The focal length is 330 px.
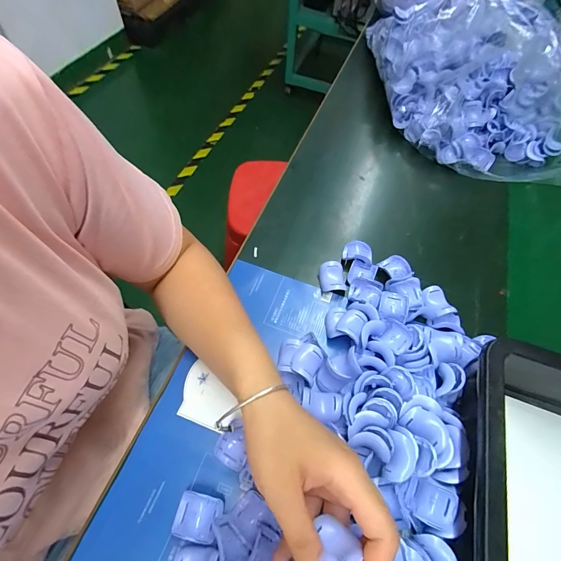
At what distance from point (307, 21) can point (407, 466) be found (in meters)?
2.011

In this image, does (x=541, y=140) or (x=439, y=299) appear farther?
(x=541, y=140)

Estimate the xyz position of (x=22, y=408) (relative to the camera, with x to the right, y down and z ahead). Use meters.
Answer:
(-0.159, 0.079, 0.204)

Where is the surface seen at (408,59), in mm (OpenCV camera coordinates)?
(212, -367, 529)

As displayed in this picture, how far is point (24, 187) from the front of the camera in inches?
7.07

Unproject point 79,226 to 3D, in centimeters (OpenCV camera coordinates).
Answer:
(-13.7, -3.7, 22.3)

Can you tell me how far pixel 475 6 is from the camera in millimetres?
521

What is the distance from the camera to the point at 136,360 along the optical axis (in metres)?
0.411

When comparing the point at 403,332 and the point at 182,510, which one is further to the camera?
the point at 403,332

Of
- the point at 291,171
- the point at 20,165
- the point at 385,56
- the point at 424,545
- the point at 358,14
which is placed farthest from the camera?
the point at 358,14

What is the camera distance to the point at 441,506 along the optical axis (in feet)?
0.887

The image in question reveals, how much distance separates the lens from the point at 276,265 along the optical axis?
41.3cm

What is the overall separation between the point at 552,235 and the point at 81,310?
3.317 ft

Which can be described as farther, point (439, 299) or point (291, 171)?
point (291, 171)

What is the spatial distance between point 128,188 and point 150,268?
0.082 meters

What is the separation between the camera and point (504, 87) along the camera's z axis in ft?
1.671

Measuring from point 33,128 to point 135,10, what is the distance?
2.543m

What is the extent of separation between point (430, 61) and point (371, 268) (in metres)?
0.376

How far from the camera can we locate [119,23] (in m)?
1.921

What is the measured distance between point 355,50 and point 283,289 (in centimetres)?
64.1

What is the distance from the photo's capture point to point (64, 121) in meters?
0.192

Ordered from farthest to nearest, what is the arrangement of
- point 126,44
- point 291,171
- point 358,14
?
point 126,44, point 358,14, point 291,171

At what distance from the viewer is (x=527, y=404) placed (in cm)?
33.0
